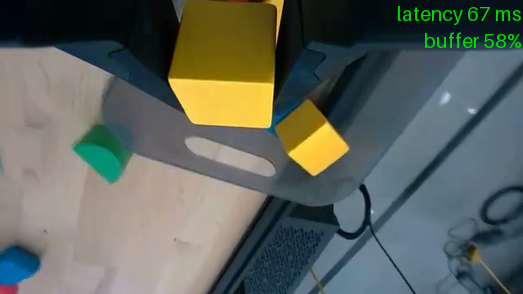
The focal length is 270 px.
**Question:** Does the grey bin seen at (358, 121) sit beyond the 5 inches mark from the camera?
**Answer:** Yes.

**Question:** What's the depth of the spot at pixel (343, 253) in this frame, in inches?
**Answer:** 67.7

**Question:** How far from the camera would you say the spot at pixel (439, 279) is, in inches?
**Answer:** 79.3

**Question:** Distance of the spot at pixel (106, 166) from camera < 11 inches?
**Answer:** Yes.

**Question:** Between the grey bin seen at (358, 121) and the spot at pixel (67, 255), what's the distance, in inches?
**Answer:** 12.5

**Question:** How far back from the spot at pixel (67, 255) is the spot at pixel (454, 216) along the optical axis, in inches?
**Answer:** 53.4

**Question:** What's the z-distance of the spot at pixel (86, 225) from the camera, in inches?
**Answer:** 10.1

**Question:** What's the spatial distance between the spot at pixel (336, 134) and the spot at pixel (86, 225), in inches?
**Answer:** 10.0

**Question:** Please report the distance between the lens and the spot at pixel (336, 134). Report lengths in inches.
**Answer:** 6.1

